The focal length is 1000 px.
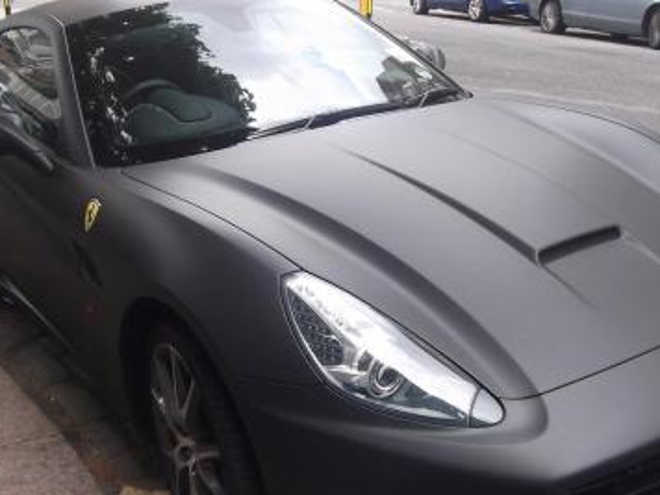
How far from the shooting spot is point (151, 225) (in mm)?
2592

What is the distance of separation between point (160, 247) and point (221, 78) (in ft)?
2.97

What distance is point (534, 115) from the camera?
333cm

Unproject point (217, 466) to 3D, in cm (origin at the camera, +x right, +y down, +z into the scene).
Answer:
(-27, 53, 239)

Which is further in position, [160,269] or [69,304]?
[69,304]

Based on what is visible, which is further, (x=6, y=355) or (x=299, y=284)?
(x=6, y=355)

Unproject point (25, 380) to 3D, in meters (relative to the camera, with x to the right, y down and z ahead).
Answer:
(-1.15, 0.50, 3.71)

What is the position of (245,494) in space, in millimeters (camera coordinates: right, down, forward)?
(-193, 563, 2260)

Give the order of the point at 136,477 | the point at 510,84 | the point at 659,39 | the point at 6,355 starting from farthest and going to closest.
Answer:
the point at 659,39, the point at 510,84, the point at 6,355, the point at 136,477

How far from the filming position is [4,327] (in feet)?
14.0

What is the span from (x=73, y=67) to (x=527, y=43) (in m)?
13.9

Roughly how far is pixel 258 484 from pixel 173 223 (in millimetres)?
701

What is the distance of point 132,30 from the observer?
3432 millimetres

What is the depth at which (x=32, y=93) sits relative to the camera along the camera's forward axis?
3545mm

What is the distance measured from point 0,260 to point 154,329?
147cm

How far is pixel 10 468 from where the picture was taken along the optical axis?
118 inches

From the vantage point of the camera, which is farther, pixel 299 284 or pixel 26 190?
pixel 26 190

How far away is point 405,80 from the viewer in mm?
3556

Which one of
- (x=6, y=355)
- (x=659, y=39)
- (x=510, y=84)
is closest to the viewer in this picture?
(x=6, y=355)

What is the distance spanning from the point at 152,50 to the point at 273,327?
4.91 ft

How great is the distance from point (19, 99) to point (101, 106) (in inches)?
27.9

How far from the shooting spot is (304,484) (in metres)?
2.10

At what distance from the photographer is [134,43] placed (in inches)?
132
